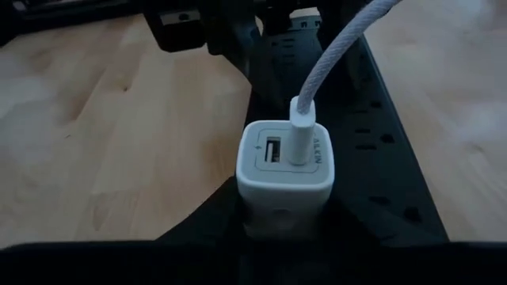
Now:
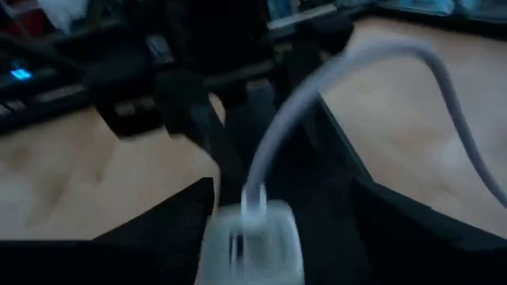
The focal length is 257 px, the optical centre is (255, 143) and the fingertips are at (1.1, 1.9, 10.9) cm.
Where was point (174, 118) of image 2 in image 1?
[218, 33]
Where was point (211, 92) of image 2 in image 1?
[256, 14]
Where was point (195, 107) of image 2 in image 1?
[240, 24]
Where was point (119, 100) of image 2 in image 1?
[164, 10]
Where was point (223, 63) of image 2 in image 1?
out of view
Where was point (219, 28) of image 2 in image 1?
out of view
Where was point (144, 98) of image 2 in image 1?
[190, 9]
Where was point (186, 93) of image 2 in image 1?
[234, 7]
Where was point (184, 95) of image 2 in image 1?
[233, 10]
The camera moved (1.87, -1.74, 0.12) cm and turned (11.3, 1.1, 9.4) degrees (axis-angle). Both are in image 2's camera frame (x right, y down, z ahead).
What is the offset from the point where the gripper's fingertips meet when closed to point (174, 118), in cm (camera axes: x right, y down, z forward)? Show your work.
Match in image 1: (218, 33)
Lens distortion: small
Without the rotation = (218, 33) rotated by (-11.3, -1.1, -9.4) degrees = (203, 96)
Disparity in x = 203 - 174 = 29 px
Pixels from centre = 203 - 255 = -52 px
Depth = (focal length · move right - pixels from centre · move ahead) / disparity = (257 · 1.87 - (-52) · 0.12) / 29 = (480.59 - (-6.24)) / 29 = 486.83 / 29 = 16.8 cm
Right of the camera = (x - centre x) · depth / focal length = (174 - 255) · 16.8 / 257 = -5.3 cm
Down from the camera = (y - centre y) · depth / focal length = (118 - 143) · 16.8 / 257 = -1.6 cm
From the fingertips = (right, down, depth) - fingertips = (-5.3, -1.6, 16.8) - (1.1, 1.9, 10.9) = (-6.4, -3.5, 5.9) cm
Would closing now pinch that exact spot? no
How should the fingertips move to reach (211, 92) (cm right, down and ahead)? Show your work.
Match in image 1: (256, 14)
Lens distortion: small
Without the rotation = (256, 14) rotated by (-11.3, -1.1, -9.4) degrees = (236, 74)
Disparity in x = 236 - 211 = 25 px
Pixels from centre = 236 - 255 = -19 px
Depth = (focal length · move right - pixels from centre · move ahead) / disparity = (257 · 1.87 - (-19) · 0.12) / 25 = (480.59 - (-2.28)) / 25 = 482.87 / 25 = 19.3 cm
Right of the camera = (x - centre x) · depth / focal length = (211 - 255) · 19.3 / 257 = -3.3 cm
Down from the camera = (y - centre y) · depth / focal length = (92 - 143) · 19.3 / 257 = -3.8 cm
From the fingertips = (right, down, depth) - fingertips = (-3.3, -3.8, 19.3) - (1.1, 1.9, 10.9) = (-4.4, -5.7, 8.4) cm
Would closing now pinch that exact spot? no
